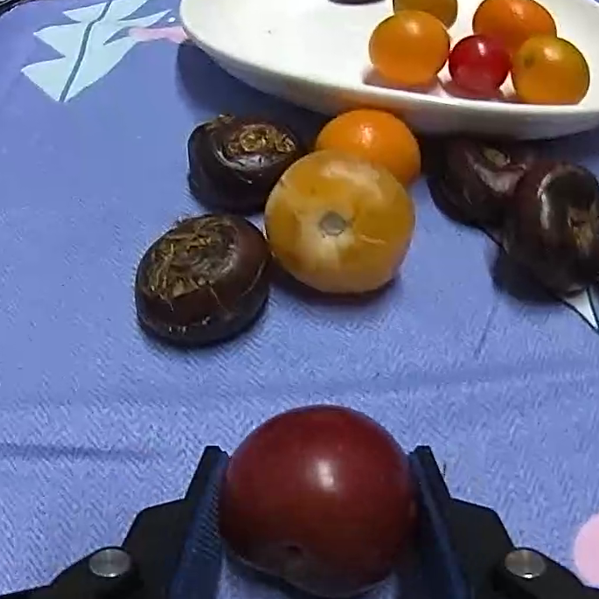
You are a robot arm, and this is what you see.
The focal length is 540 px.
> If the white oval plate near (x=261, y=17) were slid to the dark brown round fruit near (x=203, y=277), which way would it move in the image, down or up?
down
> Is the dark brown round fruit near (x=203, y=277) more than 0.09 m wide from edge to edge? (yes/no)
No.
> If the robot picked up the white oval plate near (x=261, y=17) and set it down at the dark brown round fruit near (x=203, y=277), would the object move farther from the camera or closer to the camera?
closer
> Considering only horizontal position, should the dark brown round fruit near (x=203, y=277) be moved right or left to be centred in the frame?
right
